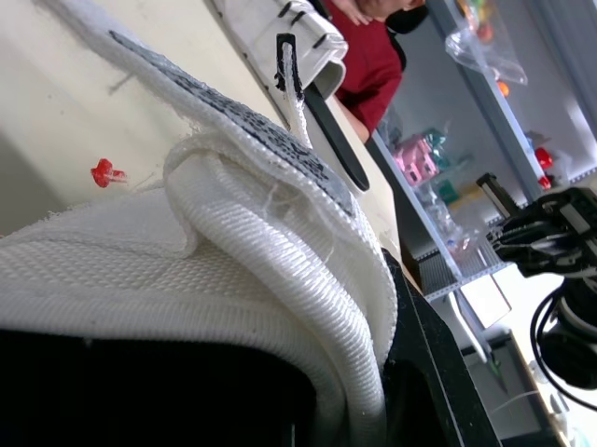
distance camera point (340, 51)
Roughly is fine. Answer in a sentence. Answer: The depth is 0.35 metres.
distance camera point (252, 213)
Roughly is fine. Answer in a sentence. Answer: The depth is 0.05 metres.
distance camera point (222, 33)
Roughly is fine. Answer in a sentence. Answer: The depth is 0.32 metres.
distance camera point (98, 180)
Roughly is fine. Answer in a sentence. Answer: The depth is 0.14 metres.
